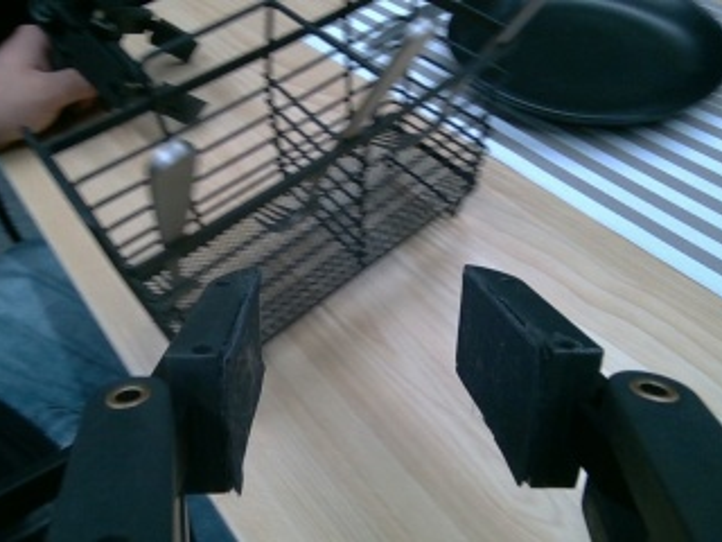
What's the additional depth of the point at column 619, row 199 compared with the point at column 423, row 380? 0.07 m
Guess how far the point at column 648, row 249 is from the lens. 0.32 m
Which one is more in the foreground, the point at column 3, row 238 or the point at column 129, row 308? the point at column 129, row 308
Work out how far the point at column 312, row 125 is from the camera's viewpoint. 0.39 m
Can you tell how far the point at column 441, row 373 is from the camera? 0.27 m
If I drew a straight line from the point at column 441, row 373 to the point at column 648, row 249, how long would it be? 0.16 m
